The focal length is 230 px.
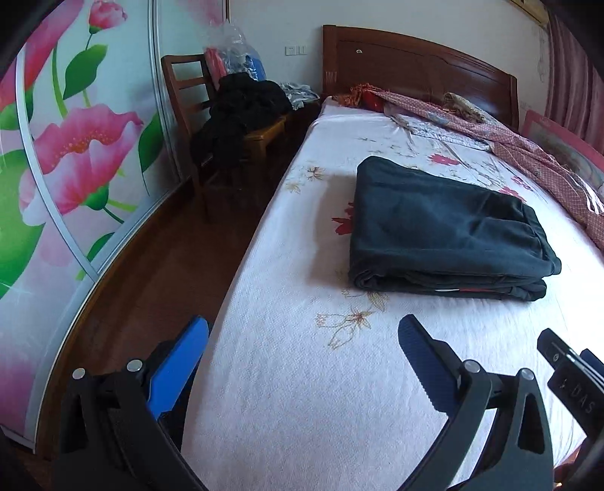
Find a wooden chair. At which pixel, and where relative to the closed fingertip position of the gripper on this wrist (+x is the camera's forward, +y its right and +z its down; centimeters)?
(200, 113), offset (77.1, -49.1, -71.7)

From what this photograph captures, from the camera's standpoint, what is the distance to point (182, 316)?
77.1 cm

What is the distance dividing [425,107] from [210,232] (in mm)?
1332

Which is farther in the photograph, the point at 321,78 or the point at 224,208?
the point at 321,78

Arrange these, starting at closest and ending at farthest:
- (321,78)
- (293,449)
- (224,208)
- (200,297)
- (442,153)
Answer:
(293,449) < (442,153) < (200,297) < (224,208) < (321,78)

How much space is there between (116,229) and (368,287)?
1.096 metres

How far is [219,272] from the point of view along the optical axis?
919mm

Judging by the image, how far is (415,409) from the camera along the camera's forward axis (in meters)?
0.137

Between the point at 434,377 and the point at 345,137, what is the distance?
0.679 metres

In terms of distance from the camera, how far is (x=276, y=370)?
0.555 feet

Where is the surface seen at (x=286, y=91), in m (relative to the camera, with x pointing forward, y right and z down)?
(1.319, -0.103, -1.120)

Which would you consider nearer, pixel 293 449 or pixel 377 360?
pixel 293 449

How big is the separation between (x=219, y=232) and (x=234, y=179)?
27.2 centimetres

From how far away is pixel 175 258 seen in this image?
3.209 feet

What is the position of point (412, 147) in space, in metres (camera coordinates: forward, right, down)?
(0.595, 0.338, -0.326)

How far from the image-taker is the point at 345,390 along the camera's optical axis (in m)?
0.155

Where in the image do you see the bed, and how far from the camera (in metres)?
[302, 397], 0.153 metres

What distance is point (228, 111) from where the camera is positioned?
0.743 meters

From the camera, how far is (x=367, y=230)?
0.778ft
